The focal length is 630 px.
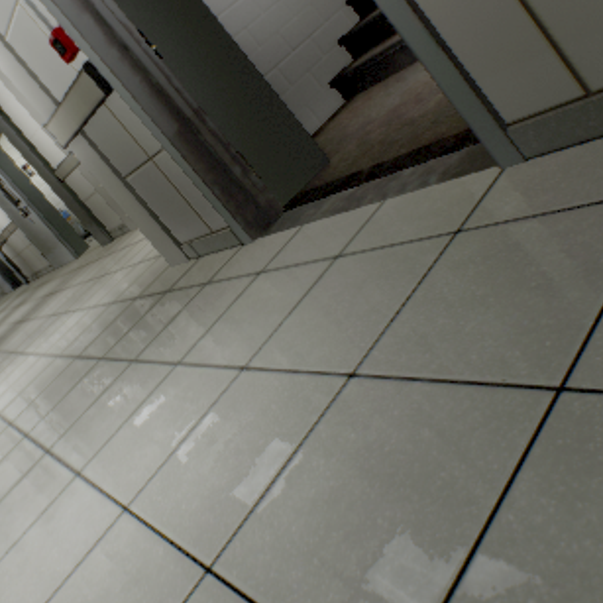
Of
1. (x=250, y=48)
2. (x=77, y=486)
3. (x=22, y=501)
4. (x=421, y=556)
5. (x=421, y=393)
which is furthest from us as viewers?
(x=250, y=48)

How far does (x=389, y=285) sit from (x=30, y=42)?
2.37 m

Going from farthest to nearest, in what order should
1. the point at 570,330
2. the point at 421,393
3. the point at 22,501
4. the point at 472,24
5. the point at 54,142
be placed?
the point at 54,142 > the point at 22,501 > the point at 472,24 > the point at 421,393 > the point at 570,330

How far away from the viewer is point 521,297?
1.31 meters

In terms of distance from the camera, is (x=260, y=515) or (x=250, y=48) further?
(x=250, y=48)

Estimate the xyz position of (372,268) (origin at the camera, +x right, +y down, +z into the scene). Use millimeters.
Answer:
(189, -106, 1870)

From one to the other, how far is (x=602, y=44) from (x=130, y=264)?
4173 millimetres

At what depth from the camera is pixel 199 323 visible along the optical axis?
253cm

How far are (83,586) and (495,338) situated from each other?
3.53 ft

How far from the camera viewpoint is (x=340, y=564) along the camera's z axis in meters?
1.07

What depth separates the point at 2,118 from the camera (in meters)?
6.95

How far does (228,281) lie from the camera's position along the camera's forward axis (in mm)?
2724

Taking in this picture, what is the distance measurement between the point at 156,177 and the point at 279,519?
7.50 ft

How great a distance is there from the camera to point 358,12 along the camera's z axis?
14.8 ft

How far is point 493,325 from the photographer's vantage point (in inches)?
51.3

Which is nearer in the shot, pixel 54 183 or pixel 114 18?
pixel 114 18

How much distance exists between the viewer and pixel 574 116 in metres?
1.60

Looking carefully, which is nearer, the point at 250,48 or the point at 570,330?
the point at 570,330

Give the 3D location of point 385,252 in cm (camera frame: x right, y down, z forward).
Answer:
(23, -15, 190)

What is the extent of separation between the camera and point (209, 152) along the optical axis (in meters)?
2.87

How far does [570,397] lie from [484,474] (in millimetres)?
171

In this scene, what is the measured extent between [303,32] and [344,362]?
338cm

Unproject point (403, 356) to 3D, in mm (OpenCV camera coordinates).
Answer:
(202, 105, 1413)
